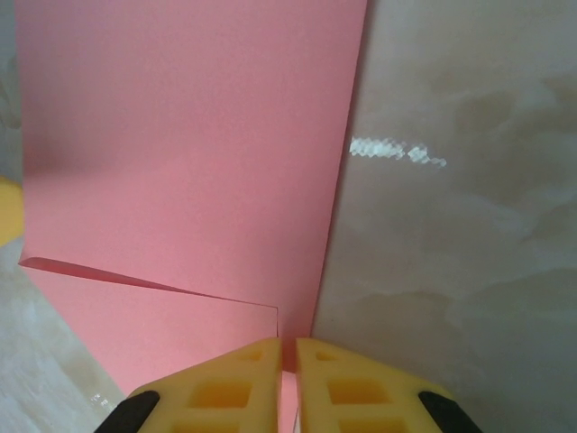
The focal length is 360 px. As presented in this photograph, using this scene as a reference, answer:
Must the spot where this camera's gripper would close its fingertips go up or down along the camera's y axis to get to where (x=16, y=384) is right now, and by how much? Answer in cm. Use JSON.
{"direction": "down", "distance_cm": 5.0}

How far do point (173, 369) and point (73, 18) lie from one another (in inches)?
4.53

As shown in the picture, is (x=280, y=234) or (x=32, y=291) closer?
(x=280, y=234)

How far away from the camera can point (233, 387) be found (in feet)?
0.23

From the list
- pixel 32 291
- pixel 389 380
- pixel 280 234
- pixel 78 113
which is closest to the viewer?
pixel 389 380

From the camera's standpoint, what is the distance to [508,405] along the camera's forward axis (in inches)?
2.88

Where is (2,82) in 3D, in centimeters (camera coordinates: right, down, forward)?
(-11.0, -5.3, 13.5)

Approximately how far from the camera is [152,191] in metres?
0.11

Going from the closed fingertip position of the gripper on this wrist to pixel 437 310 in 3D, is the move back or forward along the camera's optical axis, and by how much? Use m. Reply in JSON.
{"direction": "back", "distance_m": 0.017}

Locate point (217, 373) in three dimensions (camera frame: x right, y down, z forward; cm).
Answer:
(-1.4, 3.1, 7.0)

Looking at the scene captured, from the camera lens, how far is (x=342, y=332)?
0.09 meters

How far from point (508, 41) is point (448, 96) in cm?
1.3

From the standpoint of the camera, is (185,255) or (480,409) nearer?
(480,409)

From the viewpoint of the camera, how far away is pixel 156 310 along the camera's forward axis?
0.12 meters

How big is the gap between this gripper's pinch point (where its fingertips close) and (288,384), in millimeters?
11

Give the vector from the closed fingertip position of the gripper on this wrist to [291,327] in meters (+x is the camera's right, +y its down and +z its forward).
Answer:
(0.000, -0.007, 0.001)

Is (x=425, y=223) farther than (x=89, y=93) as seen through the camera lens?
No

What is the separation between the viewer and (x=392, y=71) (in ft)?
0.23

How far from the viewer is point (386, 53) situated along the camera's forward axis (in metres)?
0.07

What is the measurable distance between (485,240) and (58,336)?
169 mm

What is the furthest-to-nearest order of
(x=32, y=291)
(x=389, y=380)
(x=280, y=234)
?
1. (x=32, y=291)
2. (x=280, y=234)
3. (x=389, y=380)

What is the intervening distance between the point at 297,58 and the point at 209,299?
0.07m

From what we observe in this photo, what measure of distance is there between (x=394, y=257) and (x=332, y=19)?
0.05m

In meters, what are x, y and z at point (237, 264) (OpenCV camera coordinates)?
(-0.014, 0.012, 0.098)

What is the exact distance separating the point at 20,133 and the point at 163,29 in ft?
0.28

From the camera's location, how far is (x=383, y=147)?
0.07 m

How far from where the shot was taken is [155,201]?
0.349 feet
